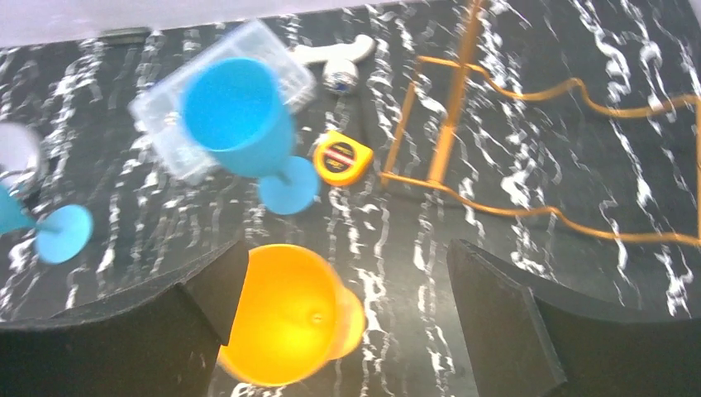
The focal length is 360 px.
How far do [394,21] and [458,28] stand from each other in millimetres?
86

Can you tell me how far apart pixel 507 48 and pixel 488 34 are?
1.25 inches

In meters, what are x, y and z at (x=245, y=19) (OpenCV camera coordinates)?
(-0.157, -0.272, 0.531)

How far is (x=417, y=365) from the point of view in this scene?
0.345 m

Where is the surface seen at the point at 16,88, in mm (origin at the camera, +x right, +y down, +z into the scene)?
(-517, -176, 549)

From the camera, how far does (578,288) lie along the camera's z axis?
1.139 ft

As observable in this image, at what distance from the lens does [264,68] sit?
28.2cm

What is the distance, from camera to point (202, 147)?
26.3cm

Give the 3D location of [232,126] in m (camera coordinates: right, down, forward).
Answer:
(-0.108, -0.068, 0.326)

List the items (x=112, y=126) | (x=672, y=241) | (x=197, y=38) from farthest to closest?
(x=197, y=38)
(x=112, y=126)
(x=672, y=241)

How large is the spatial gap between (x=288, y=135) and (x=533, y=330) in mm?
258

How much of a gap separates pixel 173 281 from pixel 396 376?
302 millimetres

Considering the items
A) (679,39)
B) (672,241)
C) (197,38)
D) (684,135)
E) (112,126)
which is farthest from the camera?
(197,38)

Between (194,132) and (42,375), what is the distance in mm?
252

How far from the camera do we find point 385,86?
457mm

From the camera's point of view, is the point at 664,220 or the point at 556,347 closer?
the point at 556,347

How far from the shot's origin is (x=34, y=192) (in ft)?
1.568

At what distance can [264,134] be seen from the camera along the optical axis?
0.265m

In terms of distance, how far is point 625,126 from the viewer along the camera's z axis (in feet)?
1.296

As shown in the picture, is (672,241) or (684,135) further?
(684,135)

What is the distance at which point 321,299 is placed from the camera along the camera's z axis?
0.312 metres

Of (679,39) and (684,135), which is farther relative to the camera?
(679,39)

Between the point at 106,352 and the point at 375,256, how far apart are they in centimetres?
32.9
